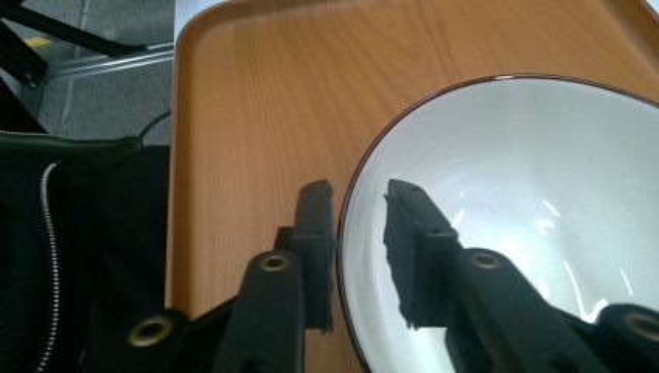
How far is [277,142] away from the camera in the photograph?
0.18m

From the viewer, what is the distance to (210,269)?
0.500ft

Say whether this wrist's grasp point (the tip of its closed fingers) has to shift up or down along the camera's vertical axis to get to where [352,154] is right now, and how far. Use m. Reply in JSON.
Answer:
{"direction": "up", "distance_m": 0.023}

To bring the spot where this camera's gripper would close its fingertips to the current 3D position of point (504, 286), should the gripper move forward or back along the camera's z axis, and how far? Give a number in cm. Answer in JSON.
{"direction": "back", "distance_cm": 5.4}

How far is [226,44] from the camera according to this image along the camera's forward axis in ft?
0.70

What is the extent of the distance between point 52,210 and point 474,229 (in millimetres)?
260

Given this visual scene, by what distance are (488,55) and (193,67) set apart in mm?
176

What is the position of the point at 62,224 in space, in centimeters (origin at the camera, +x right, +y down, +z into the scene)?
(-18.9, 2.7, 23.8)

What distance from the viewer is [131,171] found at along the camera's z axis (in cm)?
28.5

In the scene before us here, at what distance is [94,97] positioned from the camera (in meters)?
1.14

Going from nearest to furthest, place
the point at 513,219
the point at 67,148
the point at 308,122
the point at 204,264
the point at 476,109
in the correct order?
the point at 476,109 → the point at 513,219 → the point at 204,264 → the point at 308,122 → the point at 67,148

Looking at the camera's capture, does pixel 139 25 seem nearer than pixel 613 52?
No

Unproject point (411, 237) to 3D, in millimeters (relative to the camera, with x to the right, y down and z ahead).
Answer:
(18, 11, 74)

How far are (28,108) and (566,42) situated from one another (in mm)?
1483

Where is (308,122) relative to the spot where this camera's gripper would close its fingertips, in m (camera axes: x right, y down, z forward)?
(-0.020, -0.041, 0.071)

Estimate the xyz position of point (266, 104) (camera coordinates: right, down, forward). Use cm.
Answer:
(-3.5, -4.6, 19.0)

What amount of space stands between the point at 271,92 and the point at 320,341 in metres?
0.13

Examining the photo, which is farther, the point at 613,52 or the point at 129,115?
the point at 129,115

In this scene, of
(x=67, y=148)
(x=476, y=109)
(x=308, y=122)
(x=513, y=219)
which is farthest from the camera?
(x=67, y=148)

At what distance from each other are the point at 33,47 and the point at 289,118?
1537 millimetres

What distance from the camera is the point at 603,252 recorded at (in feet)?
0.35

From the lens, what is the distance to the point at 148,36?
1220 mm

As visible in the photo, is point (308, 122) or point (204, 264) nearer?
point (204, 264)

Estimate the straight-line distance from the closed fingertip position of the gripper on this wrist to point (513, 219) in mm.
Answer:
58

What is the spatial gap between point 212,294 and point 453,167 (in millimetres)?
113

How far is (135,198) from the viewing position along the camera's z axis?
266 millimetres

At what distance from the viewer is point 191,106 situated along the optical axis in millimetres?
194
